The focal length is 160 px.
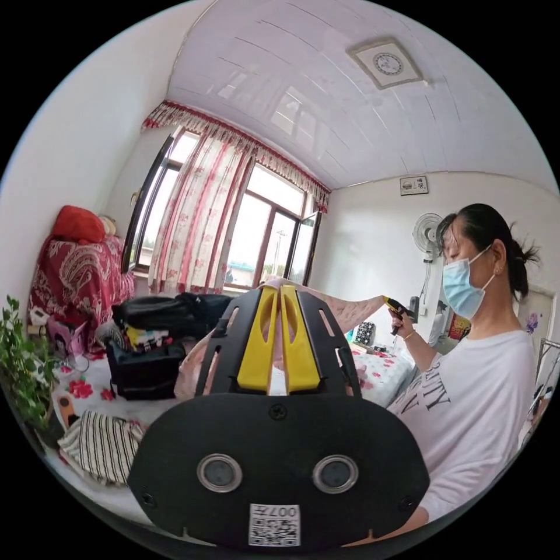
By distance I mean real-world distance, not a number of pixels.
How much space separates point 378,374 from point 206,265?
2414mm

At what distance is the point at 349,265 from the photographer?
2.733m

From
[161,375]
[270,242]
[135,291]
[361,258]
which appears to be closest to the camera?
[161,375]

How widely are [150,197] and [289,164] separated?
2307mm

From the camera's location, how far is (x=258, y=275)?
2911mm

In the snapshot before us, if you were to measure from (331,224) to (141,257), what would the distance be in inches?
130.08

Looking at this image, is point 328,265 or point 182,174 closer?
point 182,174

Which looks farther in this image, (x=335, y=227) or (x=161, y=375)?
(x=335, y=227)

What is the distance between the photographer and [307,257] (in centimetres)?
273.7

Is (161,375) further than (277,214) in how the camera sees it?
No

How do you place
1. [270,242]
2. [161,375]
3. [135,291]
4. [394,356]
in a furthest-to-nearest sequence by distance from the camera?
[270,242], [394,356], [135,291], [161,375]

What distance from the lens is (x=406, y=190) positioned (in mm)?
1983

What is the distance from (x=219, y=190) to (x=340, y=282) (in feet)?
7.998

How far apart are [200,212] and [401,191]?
3133 millimetres

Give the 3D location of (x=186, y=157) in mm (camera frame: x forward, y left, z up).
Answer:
(1658, 1347, 1785)

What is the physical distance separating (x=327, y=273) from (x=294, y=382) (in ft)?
10.172

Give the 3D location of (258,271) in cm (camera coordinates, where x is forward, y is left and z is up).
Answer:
(289.7, 42.6, 23.5)

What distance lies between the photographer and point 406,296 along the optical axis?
196.0cm

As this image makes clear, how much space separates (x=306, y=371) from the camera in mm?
66

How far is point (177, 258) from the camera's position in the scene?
5.842 feet

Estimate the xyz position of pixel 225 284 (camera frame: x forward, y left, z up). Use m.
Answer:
(2.458, 0.878, 0.006)

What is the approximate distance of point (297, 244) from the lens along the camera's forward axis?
3.234 m

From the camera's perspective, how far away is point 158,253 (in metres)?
1.618
